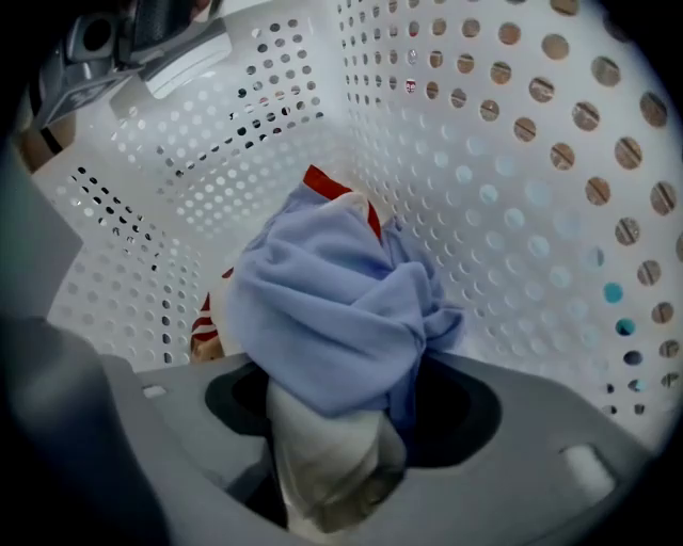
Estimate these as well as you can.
Work out how far the spot at pixel (285, 260) is from the spot at pixel (306, 392). Measure in mm.
=> 69mm.
From the camera's point of view, which is nearer: the spot at pixel (306, 392) or the spot at pixel (285, 260)?
=> The spot at pixel (306, 392).
Report the point-to-point distance between the spot at pixel (359, 337) and the spot at pixel (271, 317). Measure in mm.
=> 45mm.
How far away from the viewer does the spot at pixel (271, 317) sit (mm)?
=> 77mm.
Please estimate how far the spot at pixel (353, 378) lies from the spot at pixel (359, 383). Measure in mm.
=> 4mm.
